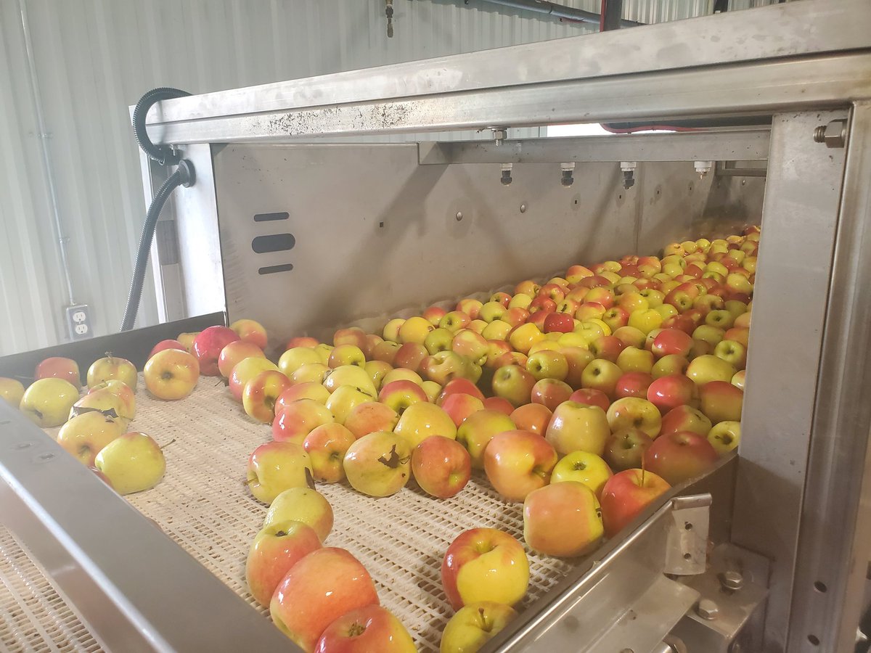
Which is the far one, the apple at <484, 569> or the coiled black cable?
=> Looks like the coiled black cable.
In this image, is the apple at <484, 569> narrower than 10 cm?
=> yep
